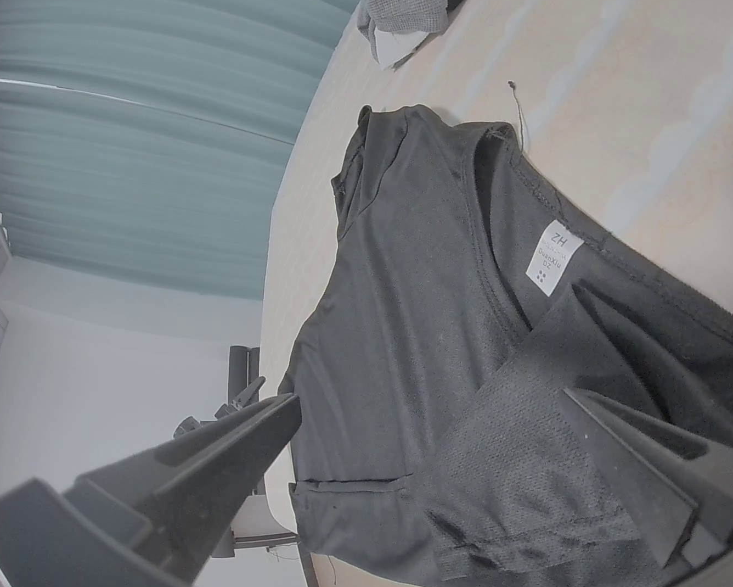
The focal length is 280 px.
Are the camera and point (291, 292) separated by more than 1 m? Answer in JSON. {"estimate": false}
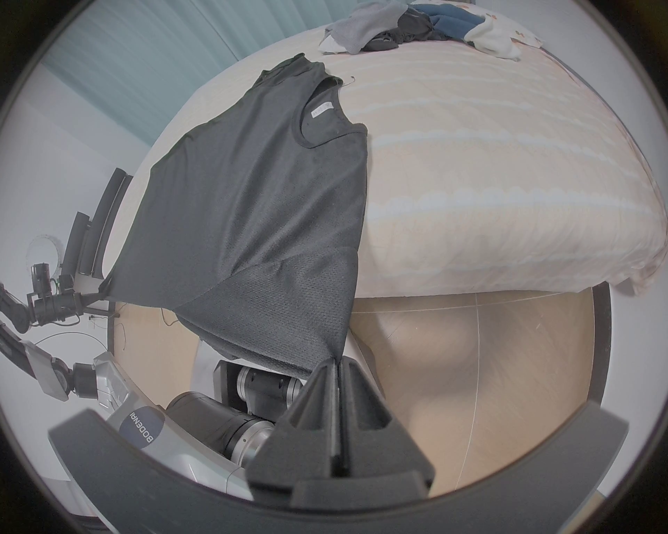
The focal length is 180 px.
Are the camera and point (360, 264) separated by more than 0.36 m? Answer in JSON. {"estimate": false}
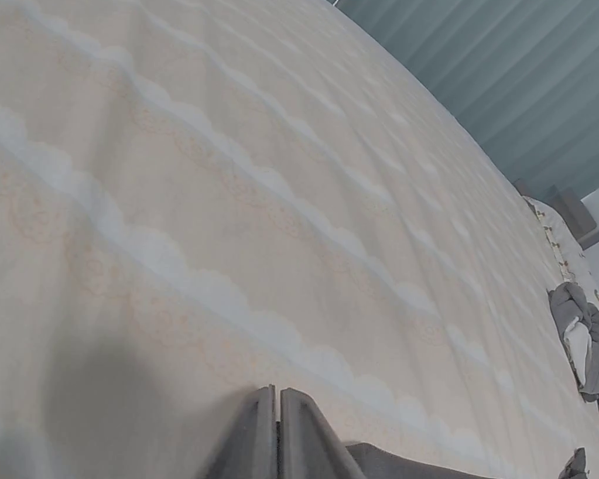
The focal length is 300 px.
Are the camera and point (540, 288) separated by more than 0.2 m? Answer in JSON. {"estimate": true}
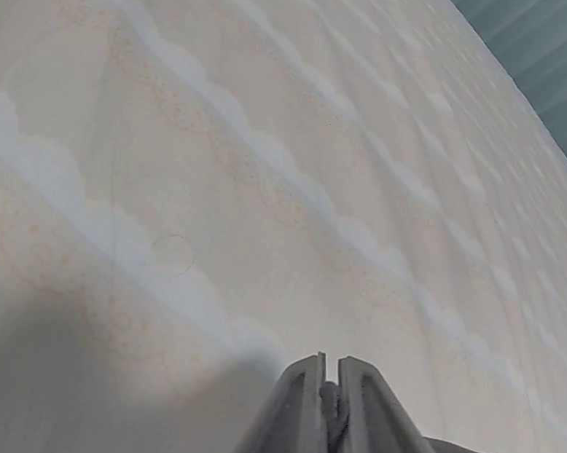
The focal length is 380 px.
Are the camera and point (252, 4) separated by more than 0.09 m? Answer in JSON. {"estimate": true}
